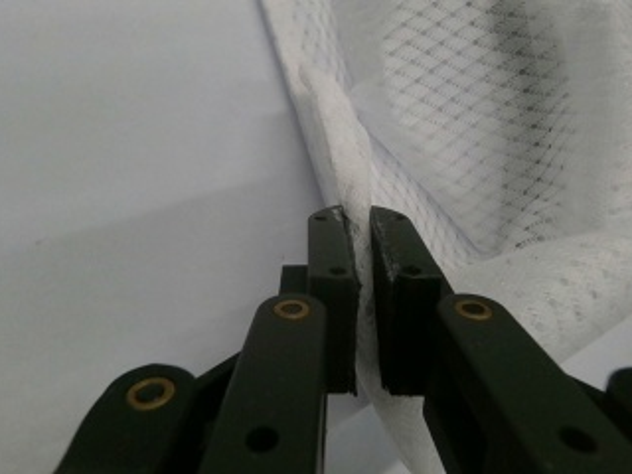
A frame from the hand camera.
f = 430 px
Prompt: The cloth at pixel (488, 149) and the surface at (151, 64): which is further from the camera?
Response: The cloth at pixel (488, 149).

Prompt: What depth does the camera see the surface at (101, 200) at? A rough figure will do.
Response: Approximately 5 inches.

Prompt: what is distance of the surface at (58, 95) to the camera
A rough figure will do.
Response: Approximately 5 inches.

Prompt: which one closer to camera, the surface at (370, 318) or the surface at (303, 366)?
Response: The surface at (303, 366).

